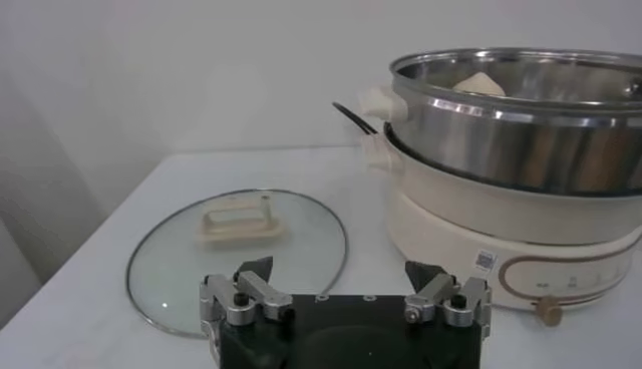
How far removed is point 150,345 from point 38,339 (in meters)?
0.12

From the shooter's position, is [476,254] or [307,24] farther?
[307,24]

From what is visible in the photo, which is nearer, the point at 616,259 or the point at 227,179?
the point at 616,259

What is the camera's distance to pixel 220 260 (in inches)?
16.37

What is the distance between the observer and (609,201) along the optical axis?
25.7 centimetres

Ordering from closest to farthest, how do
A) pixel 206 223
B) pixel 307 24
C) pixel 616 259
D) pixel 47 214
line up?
pixel 616 259 < pixel 206 223 < pixel 307 24 < pixel 47 214

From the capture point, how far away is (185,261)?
41.6 centimetres

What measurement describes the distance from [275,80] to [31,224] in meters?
0.71

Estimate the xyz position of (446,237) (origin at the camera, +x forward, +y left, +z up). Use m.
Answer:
(0.334, -0.126, -0.052)

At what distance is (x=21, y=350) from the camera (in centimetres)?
32.4

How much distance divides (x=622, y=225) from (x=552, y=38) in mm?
482

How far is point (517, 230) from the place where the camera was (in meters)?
0.29

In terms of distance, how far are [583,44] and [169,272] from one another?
805mm

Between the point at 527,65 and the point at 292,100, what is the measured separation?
39.9cm

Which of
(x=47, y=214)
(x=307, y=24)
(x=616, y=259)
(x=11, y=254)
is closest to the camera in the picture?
(x=616, y=259)

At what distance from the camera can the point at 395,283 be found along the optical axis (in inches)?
15.12

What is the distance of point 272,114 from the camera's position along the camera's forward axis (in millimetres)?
670

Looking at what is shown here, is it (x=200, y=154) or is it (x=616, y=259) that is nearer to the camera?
(x=616, y=259)

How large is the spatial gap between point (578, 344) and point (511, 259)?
10.7 centimetres

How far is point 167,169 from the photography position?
25.55 inches

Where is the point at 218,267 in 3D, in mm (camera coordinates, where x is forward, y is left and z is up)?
(406, 129, -100)

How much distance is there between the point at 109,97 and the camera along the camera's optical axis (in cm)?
65.1

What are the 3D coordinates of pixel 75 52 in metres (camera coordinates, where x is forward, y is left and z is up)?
(0.609, 0.461, 0.248)
